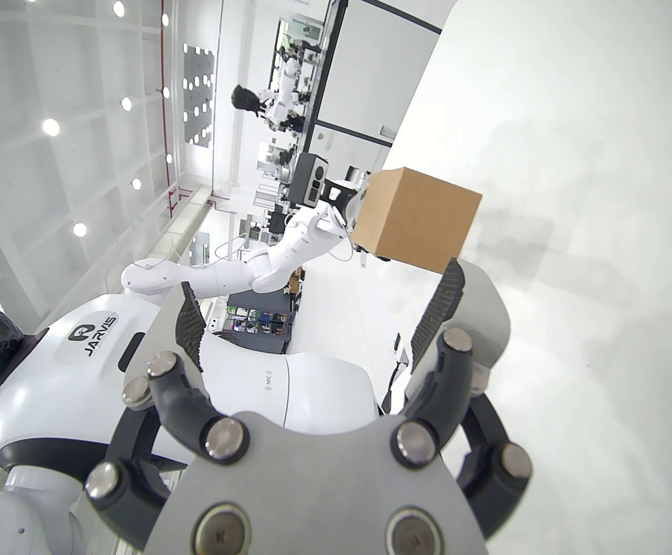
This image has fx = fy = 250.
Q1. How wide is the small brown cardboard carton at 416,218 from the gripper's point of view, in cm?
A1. 8

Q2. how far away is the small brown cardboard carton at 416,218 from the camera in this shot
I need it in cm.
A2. 23

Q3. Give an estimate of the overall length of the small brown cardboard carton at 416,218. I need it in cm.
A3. 12

